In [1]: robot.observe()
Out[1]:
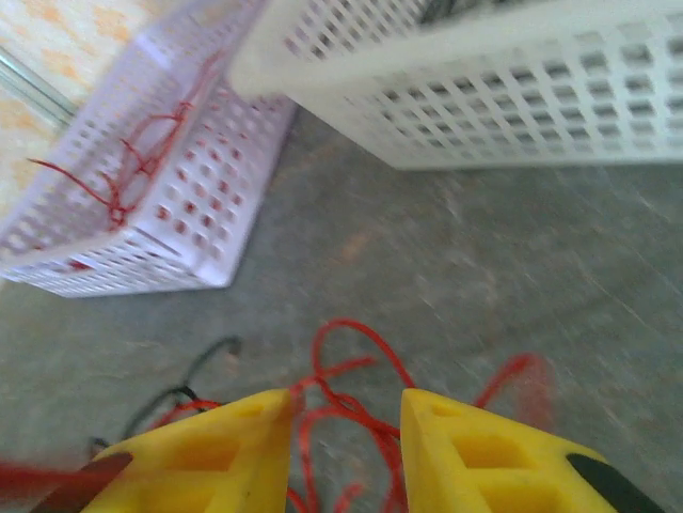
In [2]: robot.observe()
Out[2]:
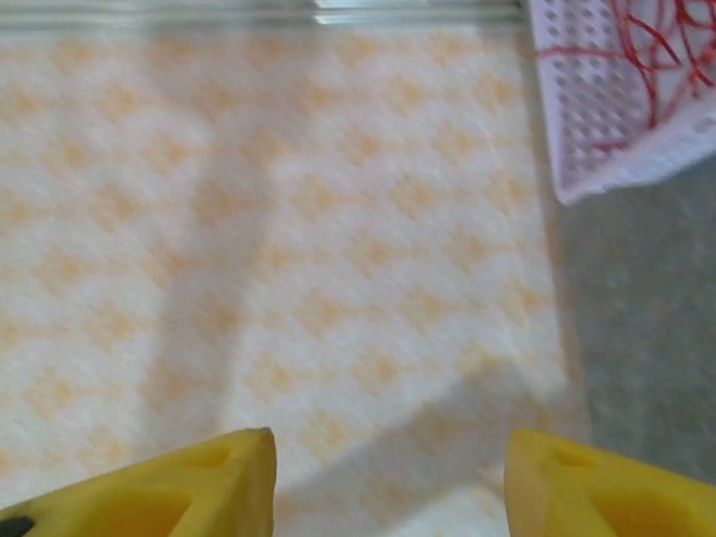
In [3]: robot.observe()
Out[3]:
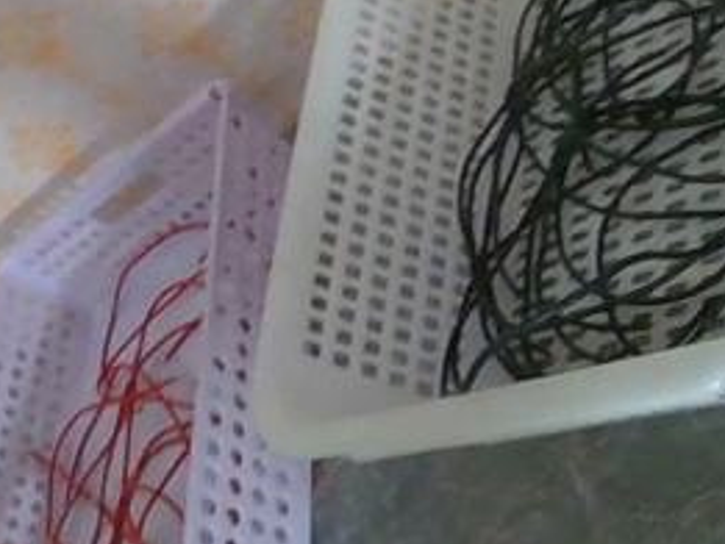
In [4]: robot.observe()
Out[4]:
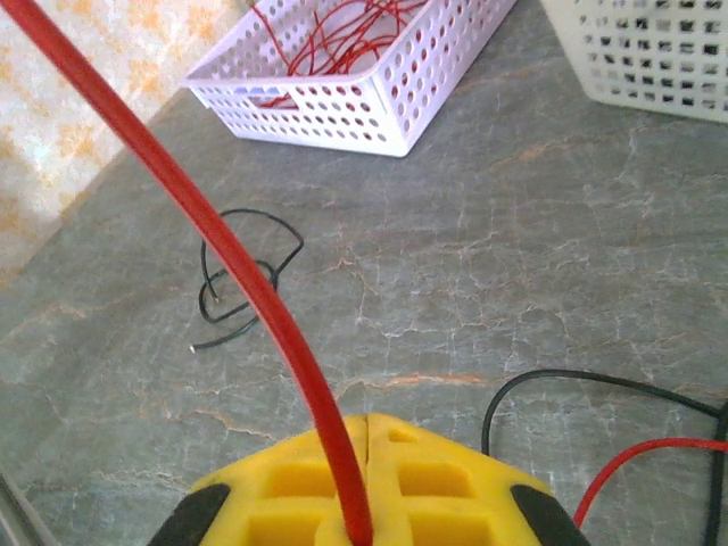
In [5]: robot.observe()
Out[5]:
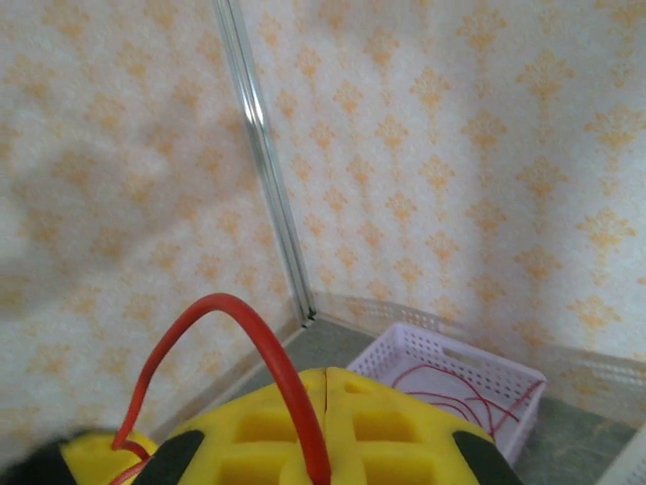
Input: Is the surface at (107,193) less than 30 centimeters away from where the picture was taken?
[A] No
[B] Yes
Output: A
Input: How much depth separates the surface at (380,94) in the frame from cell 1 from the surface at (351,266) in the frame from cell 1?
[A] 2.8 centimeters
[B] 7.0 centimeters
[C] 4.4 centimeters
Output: B
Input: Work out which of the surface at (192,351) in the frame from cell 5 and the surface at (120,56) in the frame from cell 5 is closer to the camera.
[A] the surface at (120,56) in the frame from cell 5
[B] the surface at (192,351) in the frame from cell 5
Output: A
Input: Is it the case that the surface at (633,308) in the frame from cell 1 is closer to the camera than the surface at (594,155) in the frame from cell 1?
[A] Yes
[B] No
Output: A
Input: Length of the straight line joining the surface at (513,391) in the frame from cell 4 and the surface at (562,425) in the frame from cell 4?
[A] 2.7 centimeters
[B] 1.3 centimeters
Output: A
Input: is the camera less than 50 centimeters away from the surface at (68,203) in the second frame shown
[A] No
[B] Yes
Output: A
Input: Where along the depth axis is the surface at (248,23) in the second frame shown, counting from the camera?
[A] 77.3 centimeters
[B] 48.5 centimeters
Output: A
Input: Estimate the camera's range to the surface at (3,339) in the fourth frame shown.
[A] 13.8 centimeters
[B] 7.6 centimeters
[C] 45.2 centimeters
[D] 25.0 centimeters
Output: C
